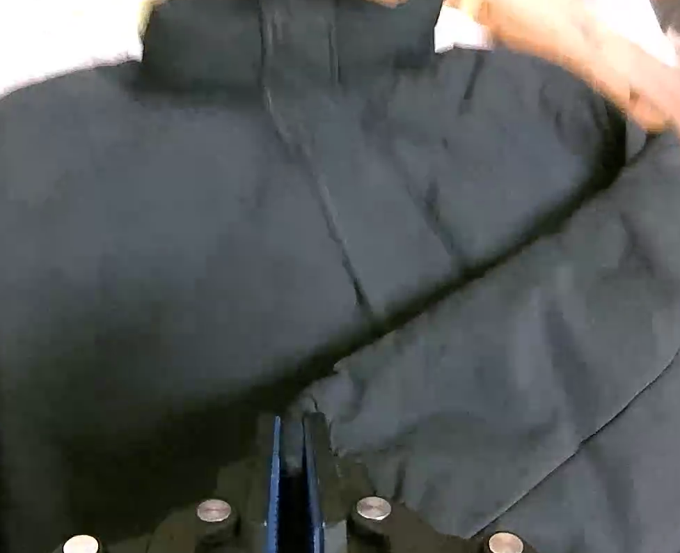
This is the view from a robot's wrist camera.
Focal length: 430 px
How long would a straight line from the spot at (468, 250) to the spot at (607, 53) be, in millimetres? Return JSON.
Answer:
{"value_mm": 504}
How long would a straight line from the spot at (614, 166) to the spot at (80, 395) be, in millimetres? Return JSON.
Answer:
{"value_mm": 377}
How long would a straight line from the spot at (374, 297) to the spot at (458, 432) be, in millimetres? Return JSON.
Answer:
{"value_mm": 89}
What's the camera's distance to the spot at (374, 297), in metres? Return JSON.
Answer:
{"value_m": 0.213}
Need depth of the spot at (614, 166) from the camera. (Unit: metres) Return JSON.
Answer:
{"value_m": 0.284}
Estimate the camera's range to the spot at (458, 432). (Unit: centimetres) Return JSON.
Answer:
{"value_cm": 14.0}
